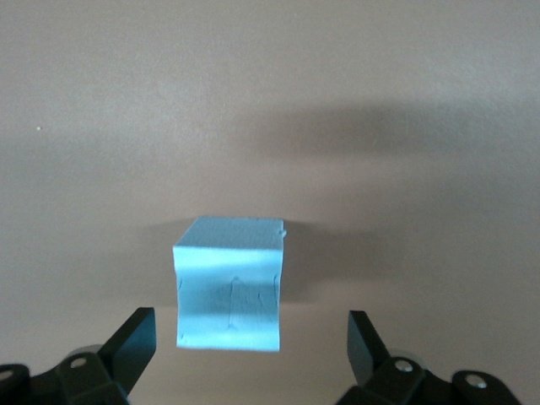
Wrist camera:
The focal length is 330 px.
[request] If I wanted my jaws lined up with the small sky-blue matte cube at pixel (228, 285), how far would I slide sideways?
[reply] Roughly 13 millimetres left for the small sky-blue matte cube at pixel (228, 285).
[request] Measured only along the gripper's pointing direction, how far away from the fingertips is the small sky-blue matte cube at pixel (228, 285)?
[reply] 6 millimetres or so.
